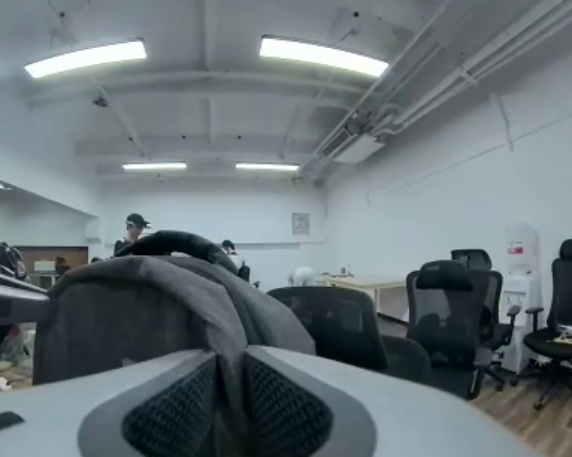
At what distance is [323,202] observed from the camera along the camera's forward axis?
6.05 m

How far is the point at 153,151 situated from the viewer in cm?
397.8

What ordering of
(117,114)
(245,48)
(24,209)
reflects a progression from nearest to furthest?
(245,48) → (117,114) → (24,209)

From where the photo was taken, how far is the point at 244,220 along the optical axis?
5374 mm

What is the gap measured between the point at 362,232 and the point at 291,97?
107.85 inches

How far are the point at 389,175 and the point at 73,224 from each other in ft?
22.38

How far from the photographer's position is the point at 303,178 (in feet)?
19.48

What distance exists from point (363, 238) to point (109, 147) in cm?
545.7

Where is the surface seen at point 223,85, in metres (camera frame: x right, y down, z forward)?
(-0.781, -1.984, 2.754)

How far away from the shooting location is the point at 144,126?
341.5cm

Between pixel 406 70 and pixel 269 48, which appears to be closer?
pixel 269 48

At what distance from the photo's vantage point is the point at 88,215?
3972mm

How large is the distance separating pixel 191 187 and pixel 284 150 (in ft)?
7.67

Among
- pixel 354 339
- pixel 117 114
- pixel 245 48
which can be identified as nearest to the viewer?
pixel 354 339

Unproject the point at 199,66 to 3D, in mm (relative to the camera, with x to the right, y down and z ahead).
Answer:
(-1037, -2176, 2489)

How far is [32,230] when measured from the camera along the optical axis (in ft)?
11.32

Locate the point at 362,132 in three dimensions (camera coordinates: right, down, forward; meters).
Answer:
(1.210, -1.477, 3.413)

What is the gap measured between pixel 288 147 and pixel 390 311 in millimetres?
3692

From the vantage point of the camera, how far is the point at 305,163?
468.8 centimetres

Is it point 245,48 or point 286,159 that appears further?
point 286,159

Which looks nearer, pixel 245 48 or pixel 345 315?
pixel 345 315

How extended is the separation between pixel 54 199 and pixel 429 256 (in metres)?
6.04

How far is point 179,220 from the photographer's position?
4.89m
